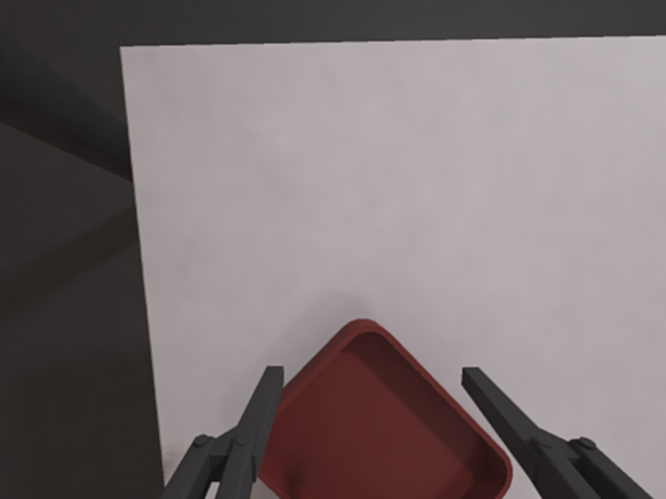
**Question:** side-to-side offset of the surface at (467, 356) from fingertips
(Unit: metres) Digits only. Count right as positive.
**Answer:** 0.105

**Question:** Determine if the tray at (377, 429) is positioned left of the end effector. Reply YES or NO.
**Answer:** NO

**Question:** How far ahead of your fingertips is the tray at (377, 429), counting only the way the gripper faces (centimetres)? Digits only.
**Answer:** 8.4

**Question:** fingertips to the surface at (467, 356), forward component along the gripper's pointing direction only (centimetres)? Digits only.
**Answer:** 10.8

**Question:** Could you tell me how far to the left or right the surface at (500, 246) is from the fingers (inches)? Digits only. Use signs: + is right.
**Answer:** 5.5

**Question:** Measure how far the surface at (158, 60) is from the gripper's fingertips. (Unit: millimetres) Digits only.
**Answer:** 299

